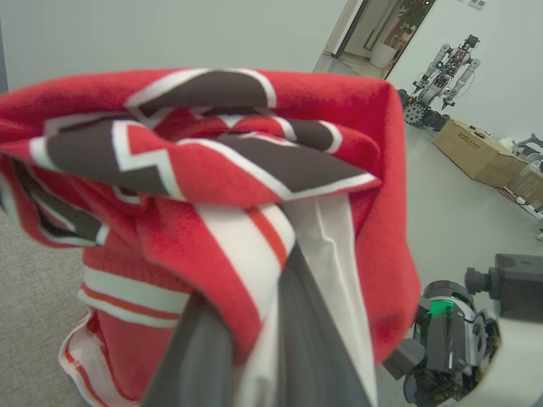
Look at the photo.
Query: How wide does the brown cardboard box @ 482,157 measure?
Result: 0.29 m
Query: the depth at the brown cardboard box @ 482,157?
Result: 1.93 m
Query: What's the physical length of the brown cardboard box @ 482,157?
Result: 0.63 m
